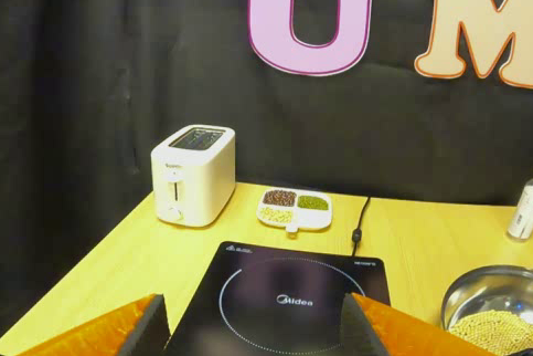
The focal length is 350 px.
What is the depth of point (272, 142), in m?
0.823
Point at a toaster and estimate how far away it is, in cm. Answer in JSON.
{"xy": [192, 176], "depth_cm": 60.8}
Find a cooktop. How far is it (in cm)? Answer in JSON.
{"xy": [274, 332], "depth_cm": 37.0}
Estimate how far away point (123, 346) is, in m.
0.090
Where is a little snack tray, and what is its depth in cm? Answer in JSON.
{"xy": [294, 207], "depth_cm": 72.2}
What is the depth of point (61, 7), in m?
0.626
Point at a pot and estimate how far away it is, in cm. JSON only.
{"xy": [509, 306], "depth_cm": 36.4}
